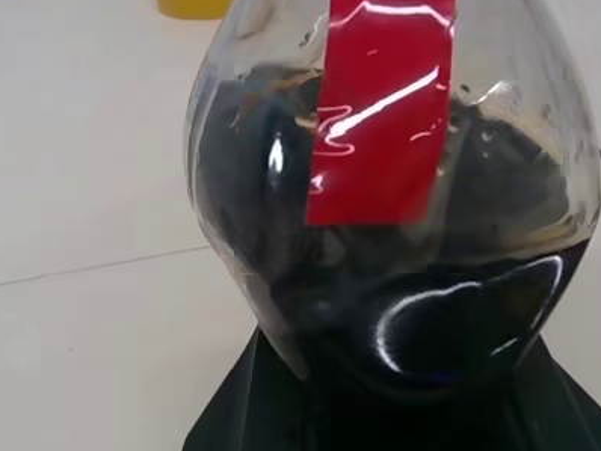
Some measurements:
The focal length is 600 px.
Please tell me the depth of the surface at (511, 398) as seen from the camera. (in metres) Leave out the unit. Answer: 0.065
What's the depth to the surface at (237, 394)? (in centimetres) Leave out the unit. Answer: 6.9
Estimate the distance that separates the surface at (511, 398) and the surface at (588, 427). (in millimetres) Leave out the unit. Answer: 9
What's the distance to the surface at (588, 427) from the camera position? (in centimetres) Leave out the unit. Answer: 6.3
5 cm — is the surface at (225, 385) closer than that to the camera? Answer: no
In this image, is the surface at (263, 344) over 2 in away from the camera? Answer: yes
